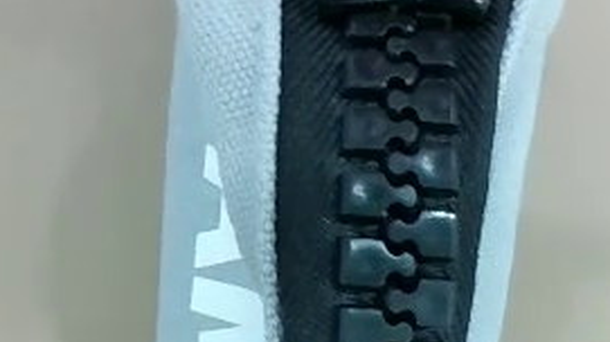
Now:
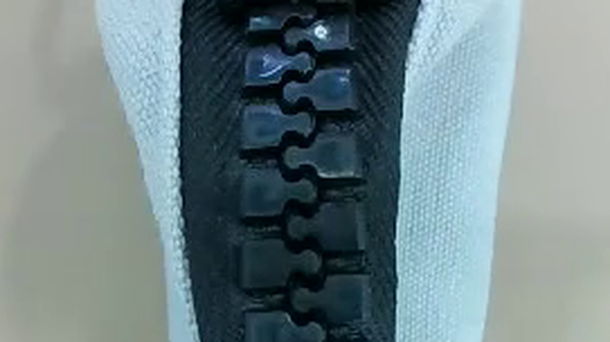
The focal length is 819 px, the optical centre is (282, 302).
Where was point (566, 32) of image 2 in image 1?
[557, 33]
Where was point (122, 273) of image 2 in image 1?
[117, 274]
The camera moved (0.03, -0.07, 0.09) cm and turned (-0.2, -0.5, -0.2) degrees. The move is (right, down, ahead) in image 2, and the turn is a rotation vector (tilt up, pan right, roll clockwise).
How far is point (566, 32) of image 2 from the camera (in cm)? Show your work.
Match in image 1: (557, 33)
Lens distortion: too large to triangulate
Depth ≈ 17.4 cm
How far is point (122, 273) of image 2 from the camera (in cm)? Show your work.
Match in image 1: (117, 274)
Lens distortion: small
With the camera's turn undone = (117, 274) rotated by (0.2, 0.5, 0.2) degrees = (125, 271)
Shift in x = 125 - 122 = 3 px, too small to triangulate
Depth ≈ 18.8 cm
